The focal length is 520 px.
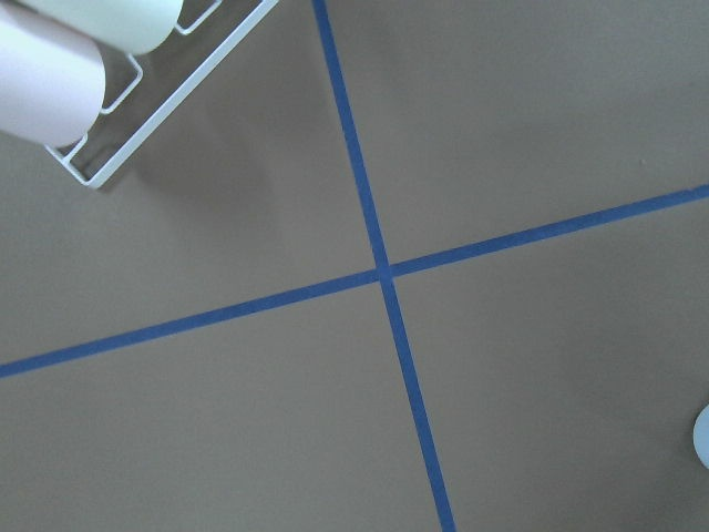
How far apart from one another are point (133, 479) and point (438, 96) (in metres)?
0.372

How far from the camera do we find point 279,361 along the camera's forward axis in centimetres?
38.8

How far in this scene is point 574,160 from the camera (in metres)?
0.386

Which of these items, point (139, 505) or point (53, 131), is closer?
point (53, 131)

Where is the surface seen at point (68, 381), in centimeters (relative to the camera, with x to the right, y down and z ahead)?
(-22.1, 8.7, 39.6)

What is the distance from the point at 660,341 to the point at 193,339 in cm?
34.6

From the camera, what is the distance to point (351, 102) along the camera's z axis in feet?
1.309

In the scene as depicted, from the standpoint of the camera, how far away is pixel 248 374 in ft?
1.276

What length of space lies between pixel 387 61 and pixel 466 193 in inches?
4.73

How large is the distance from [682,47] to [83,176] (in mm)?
471

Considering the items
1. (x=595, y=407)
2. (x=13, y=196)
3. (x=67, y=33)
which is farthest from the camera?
(x=13, y=196)

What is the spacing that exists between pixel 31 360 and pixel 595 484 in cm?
43.3

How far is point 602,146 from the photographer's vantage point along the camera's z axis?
38.6cm

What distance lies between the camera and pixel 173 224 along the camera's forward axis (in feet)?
1.311

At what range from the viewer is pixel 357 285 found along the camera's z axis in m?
0.389

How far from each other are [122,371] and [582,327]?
0.347m

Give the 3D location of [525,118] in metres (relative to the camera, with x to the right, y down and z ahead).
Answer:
(0.129, -0.114, 0.391)

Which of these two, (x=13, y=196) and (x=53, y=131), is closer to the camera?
(x=53, y=131)

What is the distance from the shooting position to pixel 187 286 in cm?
39.6

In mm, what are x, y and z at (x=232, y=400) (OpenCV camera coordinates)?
(-93, 99, 388)

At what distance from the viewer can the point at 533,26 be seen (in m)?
0.395

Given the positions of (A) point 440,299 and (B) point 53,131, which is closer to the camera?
(B) point 53,131

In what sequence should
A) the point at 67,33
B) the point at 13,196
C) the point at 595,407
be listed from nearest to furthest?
1. the point at 67,33
2. the point at 595,407
3. the point at 13,196
